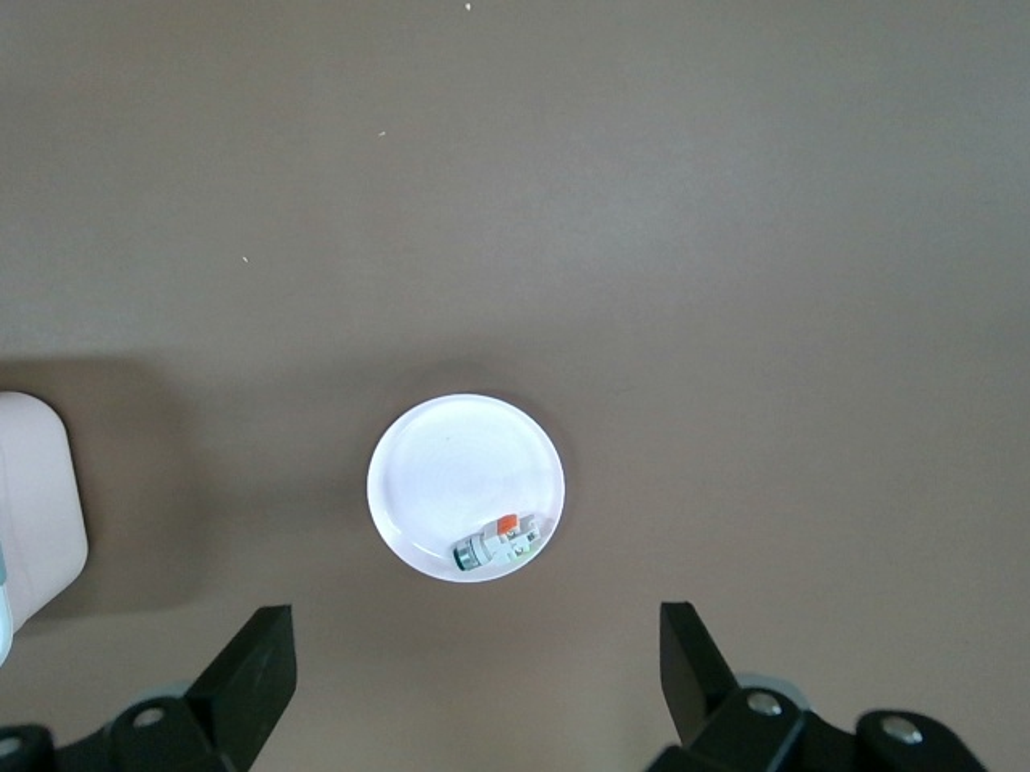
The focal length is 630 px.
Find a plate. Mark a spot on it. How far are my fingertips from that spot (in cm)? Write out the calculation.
Where the fingertips would meet: at (477, 615), depth ~ 16.4 cm
Plate: at (462, 462), depth ~ 59.3 cm
Forward = object depth - fingertip depth = 59.3 - 16.4 = 42.9 cm
Right of the fingertips ~ -4.2 cm
Down from the fingertips ~ 1.0 cm
Total distance = sqrt(forward**2 + right**2 + down**2) = sqrt(42.9**2 + (-4.2)**2 + 1.0**2) = 43.1 cm
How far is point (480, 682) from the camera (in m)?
0.635
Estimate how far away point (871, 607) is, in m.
0.625
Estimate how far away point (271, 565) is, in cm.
61.3
